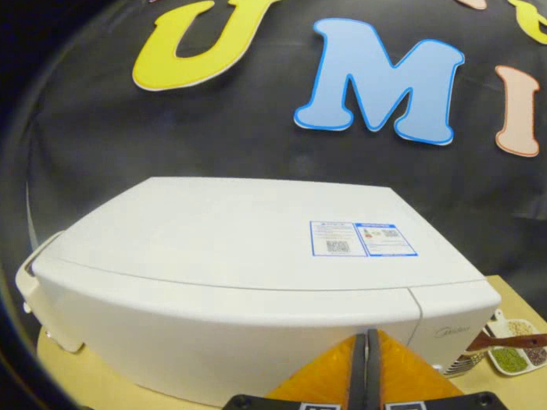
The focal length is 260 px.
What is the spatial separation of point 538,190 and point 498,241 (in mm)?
221

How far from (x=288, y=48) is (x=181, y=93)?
241 mm

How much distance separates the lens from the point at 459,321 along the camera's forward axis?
0.388ft

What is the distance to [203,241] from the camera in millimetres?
207

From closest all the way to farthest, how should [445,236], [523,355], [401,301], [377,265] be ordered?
1. [401,301]
2. [377,265]
3. [523,355]
4. [445,236]

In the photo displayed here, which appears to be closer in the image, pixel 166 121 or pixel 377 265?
pixel 377 265

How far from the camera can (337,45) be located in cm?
42.0

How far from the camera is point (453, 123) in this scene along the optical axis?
1.424 feet

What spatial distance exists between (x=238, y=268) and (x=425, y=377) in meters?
0.138

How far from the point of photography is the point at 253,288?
0.498 feet

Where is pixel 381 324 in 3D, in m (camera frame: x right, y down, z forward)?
(0.059, 0.081, 0.122)

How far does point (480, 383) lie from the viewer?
0.200 meters

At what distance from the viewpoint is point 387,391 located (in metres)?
0.065

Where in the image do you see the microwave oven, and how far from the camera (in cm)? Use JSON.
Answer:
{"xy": [255, 282], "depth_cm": 15.7}

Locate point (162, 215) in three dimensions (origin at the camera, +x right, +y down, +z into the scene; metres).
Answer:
(-0.126, 0.009, 0.261)

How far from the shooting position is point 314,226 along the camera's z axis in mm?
232

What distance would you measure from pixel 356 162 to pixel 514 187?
1.460ft

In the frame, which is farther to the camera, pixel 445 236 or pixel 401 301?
pixel 445 236
